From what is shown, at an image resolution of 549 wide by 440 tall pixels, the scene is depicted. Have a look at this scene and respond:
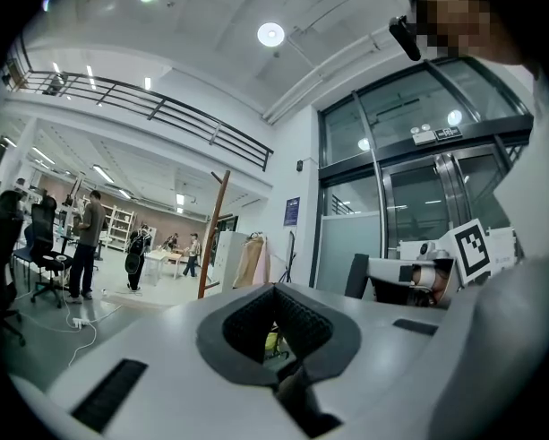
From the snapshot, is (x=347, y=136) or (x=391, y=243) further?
(x=347, y=136)

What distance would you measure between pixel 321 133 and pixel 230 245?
3036 millimetres

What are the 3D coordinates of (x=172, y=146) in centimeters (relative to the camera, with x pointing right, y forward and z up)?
(-163.3, 169.3, 117.6)

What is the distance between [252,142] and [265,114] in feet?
3.671

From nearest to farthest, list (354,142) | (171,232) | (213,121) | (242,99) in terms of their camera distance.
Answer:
(354,142) → (213,121) → (242,99) → (171,232)

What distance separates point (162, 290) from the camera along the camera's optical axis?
2552 millimetres

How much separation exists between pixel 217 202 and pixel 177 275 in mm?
5093

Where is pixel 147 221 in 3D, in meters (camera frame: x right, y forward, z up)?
(-5.690, 4.722, -0.099)

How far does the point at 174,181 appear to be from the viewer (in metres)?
2.725

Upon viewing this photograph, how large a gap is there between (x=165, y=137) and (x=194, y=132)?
2.204 feet

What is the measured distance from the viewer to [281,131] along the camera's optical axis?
3.153m

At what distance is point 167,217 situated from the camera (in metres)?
5.308

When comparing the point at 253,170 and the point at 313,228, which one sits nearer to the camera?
the point at 313,228

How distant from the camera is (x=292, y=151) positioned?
253.4cm

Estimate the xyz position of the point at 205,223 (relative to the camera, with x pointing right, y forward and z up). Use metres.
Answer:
(-3.514, 6.446, -0.190)

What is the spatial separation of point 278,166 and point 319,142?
0.983 metres

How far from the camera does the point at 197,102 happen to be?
7.049ft

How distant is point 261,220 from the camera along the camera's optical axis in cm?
281.4

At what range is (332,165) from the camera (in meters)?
2.002

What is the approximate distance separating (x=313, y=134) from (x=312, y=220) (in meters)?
1.692

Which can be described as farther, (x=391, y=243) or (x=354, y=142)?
(x=354, y=142)

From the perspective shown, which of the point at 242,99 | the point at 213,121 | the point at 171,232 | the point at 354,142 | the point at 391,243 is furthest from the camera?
the point at 171,232

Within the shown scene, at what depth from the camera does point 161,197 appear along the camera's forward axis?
4.329 metres
